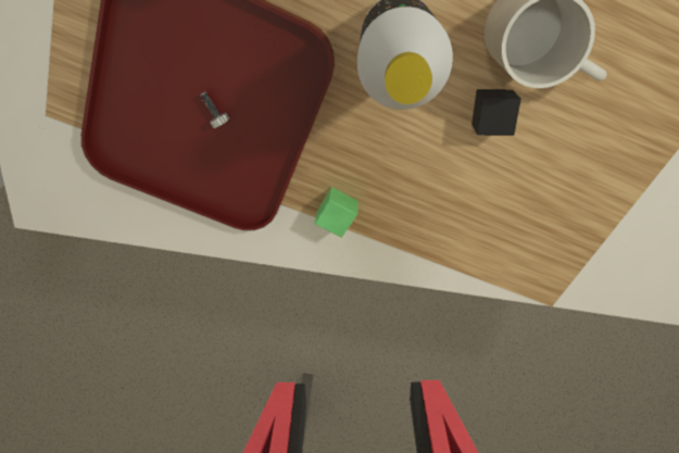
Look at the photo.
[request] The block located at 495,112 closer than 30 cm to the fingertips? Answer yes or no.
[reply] no
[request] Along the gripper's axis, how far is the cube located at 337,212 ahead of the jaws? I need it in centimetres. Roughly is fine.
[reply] around 41 cm
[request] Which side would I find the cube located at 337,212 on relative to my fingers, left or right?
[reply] left
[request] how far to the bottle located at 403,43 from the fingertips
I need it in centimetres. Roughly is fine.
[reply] around 29 cm
